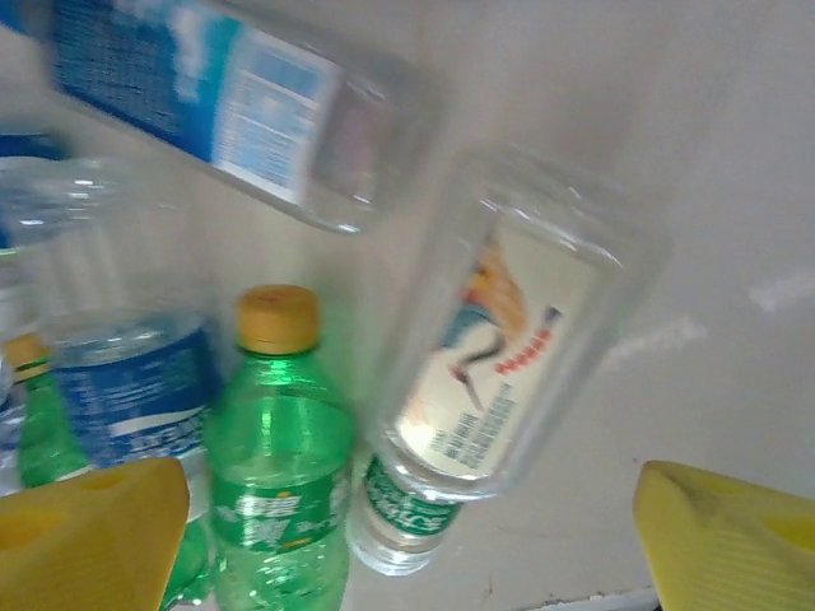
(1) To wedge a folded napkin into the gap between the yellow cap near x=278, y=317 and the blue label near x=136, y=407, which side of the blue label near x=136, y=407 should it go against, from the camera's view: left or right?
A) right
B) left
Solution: A) right
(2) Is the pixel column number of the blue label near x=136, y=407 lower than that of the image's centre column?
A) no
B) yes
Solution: B) yes
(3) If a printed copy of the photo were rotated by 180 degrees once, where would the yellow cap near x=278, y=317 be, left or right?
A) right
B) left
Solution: A) right
